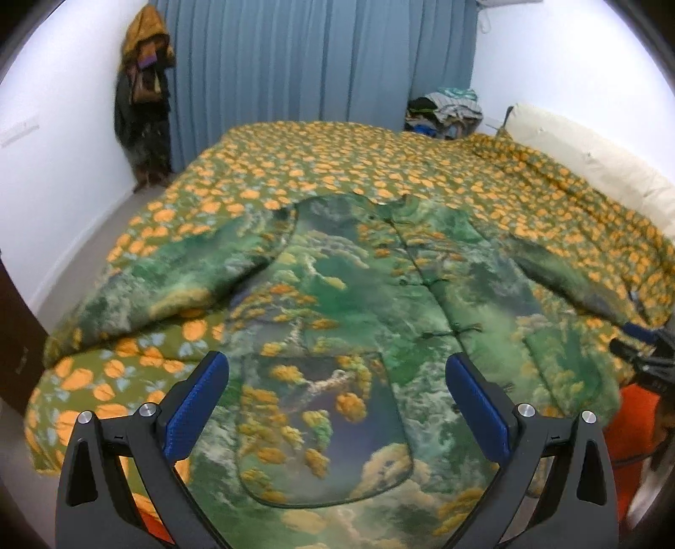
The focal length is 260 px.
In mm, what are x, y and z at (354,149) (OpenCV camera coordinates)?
(78, -531, 955)

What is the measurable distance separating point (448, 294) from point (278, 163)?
679mm

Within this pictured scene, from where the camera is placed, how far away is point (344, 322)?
0.899 feet

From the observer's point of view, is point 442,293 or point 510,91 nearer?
point 442,293

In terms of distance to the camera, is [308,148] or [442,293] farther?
[308,148]

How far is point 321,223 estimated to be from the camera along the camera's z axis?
1.374 ft

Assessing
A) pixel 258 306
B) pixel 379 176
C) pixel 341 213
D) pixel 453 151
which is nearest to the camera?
pixel 258 306

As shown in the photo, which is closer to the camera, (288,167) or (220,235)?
(220,235)

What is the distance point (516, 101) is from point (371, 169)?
5.528 ft

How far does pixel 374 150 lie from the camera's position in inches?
38.38

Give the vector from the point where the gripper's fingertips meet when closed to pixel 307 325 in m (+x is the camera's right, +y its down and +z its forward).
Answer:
(-0.029, 0.012, 0.137)

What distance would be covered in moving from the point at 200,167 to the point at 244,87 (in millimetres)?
1619

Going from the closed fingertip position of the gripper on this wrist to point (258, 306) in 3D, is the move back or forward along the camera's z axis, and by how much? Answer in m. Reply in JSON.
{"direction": "forward", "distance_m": 0.160}

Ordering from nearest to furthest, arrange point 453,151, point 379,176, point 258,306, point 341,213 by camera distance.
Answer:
point 258,306 < point 341,213 < point 379,176 < point 453,151

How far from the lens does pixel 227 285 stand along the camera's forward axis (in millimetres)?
305

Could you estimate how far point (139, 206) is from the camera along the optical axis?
1510mm

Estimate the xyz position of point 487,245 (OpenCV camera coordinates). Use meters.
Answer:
(0.284, -0.066, 0.418)

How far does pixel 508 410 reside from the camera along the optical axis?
6.5 cm

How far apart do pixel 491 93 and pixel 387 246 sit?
2.299 meters

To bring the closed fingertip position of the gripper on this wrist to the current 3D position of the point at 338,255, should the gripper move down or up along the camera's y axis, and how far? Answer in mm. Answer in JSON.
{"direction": "up", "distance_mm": 71}

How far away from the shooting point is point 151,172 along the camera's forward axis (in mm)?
1644

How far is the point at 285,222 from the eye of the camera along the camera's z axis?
0.406 meters

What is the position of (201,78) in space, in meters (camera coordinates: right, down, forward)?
(-1.133, -1.717, 1.476)

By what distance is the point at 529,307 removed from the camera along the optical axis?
301mm

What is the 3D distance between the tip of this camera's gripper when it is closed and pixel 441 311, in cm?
20.4

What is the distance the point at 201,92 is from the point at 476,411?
2.538m

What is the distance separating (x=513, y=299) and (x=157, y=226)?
648 mm
